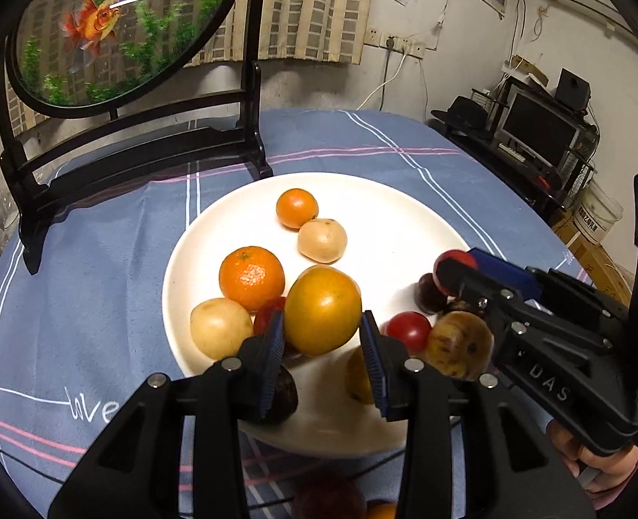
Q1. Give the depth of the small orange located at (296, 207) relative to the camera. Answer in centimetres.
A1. 22.0

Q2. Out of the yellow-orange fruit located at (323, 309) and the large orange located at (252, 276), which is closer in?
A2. yellow-orange fruit

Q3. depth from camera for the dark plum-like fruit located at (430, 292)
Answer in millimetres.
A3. 180

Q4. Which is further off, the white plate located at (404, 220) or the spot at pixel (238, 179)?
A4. spot at pixel (238, 179)

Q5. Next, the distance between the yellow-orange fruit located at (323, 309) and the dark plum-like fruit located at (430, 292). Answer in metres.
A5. 0.113

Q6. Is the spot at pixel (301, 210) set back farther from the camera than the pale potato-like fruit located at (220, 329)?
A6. Yes.

